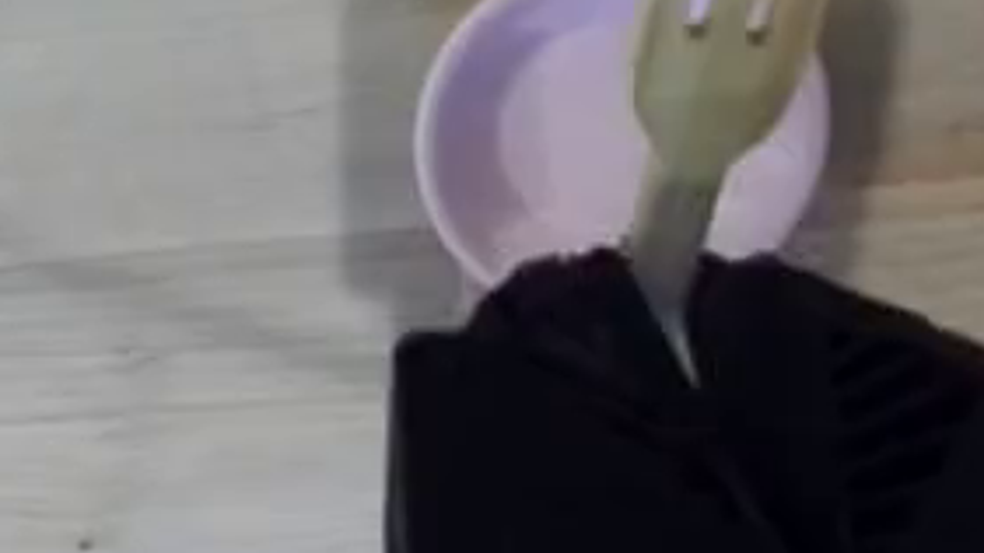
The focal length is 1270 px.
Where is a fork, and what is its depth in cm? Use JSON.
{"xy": [730, 43], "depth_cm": 19.5}
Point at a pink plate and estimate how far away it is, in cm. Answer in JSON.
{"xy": [558, 127], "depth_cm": 25.3}
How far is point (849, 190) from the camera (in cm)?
26.3
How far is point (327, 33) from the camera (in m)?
0.251
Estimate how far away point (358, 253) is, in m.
0.271
